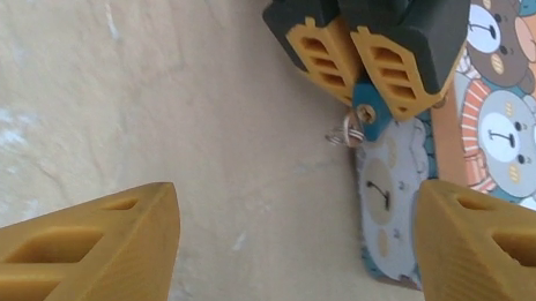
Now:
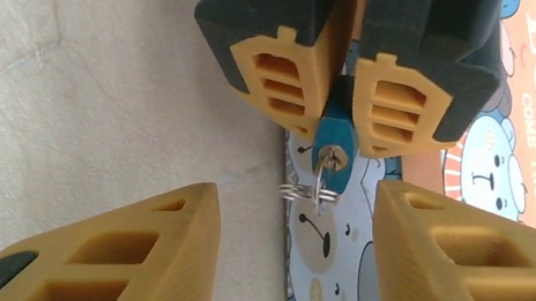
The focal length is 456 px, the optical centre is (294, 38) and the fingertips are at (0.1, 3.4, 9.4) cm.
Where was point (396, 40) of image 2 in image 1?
[360, 16]
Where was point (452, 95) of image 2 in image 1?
[411, 50]
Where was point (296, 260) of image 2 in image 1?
[366, 218]
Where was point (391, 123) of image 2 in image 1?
[396, 83]
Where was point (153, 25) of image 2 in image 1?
[242, 56]
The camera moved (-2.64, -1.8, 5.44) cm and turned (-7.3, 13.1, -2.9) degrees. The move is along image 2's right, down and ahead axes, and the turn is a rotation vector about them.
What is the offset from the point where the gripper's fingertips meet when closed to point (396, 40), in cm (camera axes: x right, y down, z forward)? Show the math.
Same point in image 1: (360, 16)
Lens distortion: small
Corrected for the turn = (360, 16) rotated by (7.3, -13.1, 2.9) degrees = (258, -42)
Parallax in x = 258 - 396 = -138 px
Pixels from centre = 258 - 294 = -36 px
Depth = (focal length * move right - pixels from centre * move ahead) / parallax = (456 * (-2.64) - (-36) * 5.44) / (-138) = (-1203.84 - (-195.84)) / (-138) = -1008 / (-138) = 7.3 cm
Right of the camera = (x - centre x) * depth / focal length = (396 - 294) * 7.3 / 456 = 1.6 cm
Down from the camera = (y - centre y) * depth / focal length = (40 - 38) * 7.3 / 456 = 0.0 cm
Offset = (right, down, depth) - fingertips = (1.6, 0.0, 7.3) - (0.1, 3.4, 9.4) = (1.5, -3.4, -2.1) cm
Between the fingers? no
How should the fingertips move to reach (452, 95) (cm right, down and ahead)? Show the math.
Same point in image 1: (411, 50)
Lens distortion: small
Corrected for the turn = (411, 50) rotated by (7.3, -13.1, 2.9) degrees = (305, -5)
Parallax in x = 305 - 452 = -147 px
Pixels from centre = 305 - 294 = 11 px
Depth = (focal length * move right - pixels from centre * move ahead) / parallax = (456 * (-2.64) - 11 * 5.44) / (-147) = (-1203.84 - 59.84) / (-147) = -1263.68 / (-147) = 8.6 cm
Right of the camera = (x - centre x) * depth / focal length = (452 - 294) * 8.6 / 456 = 3.0 cm
Down from the camera = (y - centre y) * depth / focal length = (95 - 38) * 8.6 / 456 = 1.1 cm
Offset = (right, down, depth) - fingertips = (3.0, 1.1, 8.6) - (0.1, 3.4, 9.4) = (2.9, -2.3, -0.8) cm
Between the fingers? no
